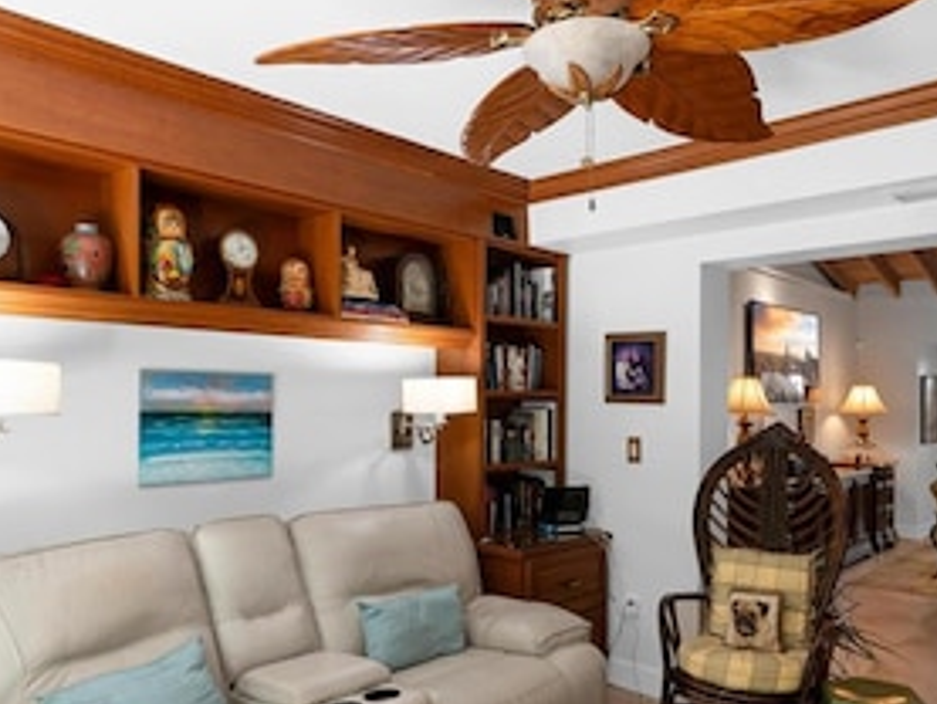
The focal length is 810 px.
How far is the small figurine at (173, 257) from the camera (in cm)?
285.4
